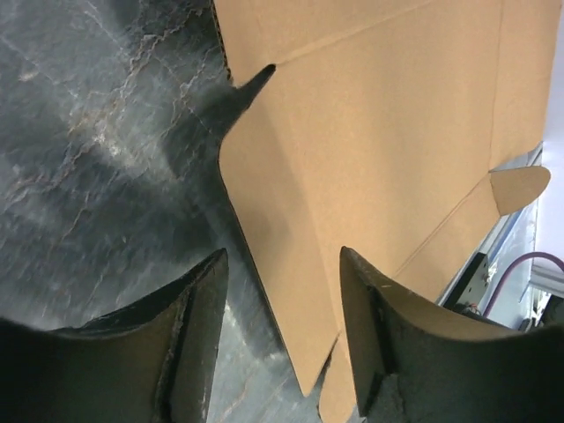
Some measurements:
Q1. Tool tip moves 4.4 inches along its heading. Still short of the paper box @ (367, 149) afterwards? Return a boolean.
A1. False

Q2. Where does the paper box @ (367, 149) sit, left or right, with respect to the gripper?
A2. right

